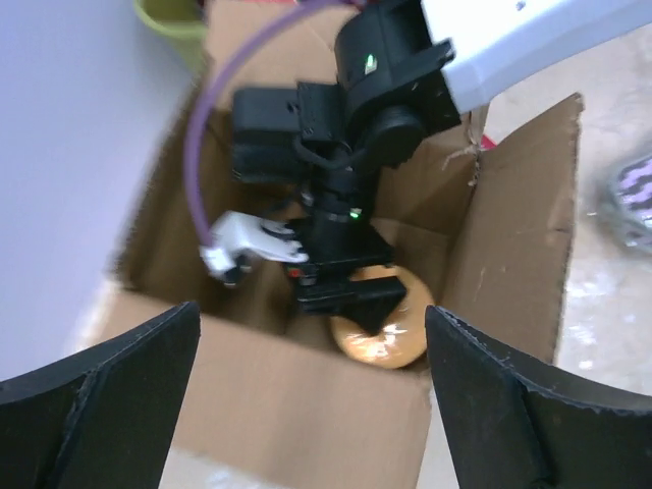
Measured in 3D, the distance from the surface at (455, 90) to the surface at (148, 238) is 22.7 cm.
The surface at (148, 238) and the surface at (289, 307) differ in depth, and the closer of them is the surface at (148, 238).
The z-distance from the camera to the surface at (142, 100) is 54.3 cm.
From the viewpoint of this photo, the surface at (108, 261) is 51.7 cm away.
The camera is separated from the surface at (225, 236) by 30.2 cm.
In the real scene, the surface at (225, 236) and the surface at (289, 307) are separated by 16.8 cm, point to point.
